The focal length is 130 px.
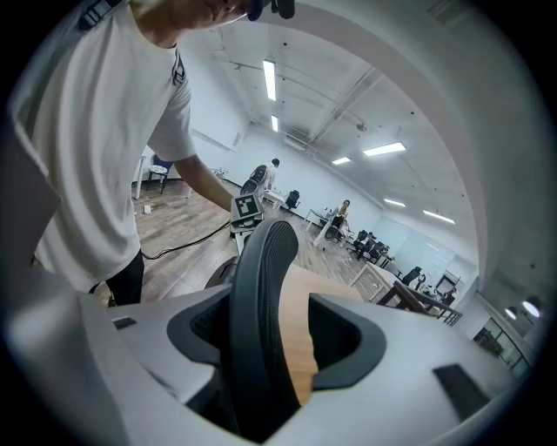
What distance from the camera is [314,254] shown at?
3216mm

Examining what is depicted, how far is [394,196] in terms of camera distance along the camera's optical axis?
5.07m

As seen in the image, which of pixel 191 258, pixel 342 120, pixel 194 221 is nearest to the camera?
pixel 191 258

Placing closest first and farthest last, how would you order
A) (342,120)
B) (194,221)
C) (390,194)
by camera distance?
(194,221)
(342,120)
(390,194)

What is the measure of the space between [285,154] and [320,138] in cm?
169.4

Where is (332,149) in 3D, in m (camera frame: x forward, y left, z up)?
(4.871, -2.332, 3.075)

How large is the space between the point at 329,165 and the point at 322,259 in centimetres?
414.7

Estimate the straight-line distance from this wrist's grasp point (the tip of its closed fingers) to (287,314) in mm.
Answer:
513

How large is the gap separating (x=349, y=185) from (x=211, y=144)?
19.392ft

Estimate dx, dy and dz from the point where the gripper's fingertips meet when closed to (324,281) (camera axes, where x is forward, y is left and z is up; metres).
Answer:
(0.727, -0.330, -0.360)

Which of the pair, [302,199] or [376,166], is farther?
[302,199]

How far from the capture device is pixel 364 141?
3.23 m

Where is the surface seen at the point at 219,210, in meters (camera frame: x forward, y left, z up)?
(2.836, 1.319, 0.271)

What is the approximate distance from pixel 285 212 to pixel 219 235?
406.9cm

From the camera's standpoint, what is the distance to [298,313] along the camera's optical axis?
0.52m

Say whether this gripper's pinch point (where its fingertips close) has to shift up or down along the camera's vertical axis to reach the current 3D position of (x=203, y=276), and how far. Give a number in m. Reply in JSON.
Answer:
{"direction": "down", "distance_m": 0.522}

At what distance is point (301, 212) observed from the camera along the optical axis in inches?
240.98

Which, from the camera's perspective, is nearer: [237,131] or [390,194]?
[237,131]

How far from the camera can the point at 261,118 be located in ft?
15.07

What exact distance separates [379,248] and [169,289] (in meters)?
6.28

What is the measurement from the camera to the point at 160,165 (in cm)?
214.8

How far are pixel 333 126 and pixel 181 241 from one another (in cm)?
477.5

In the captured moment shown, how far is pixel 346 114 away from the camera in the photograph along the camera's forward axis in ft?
8.12

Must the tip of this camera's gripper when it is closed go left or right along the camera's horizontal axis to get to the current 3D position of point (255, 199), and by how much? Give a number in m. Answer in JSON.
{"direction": "left", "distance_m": 0.051}

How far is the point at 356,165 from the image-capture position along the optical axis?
513.7 cm

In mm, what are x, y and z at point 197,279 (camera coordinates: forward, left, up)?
(1153, 811, -580)
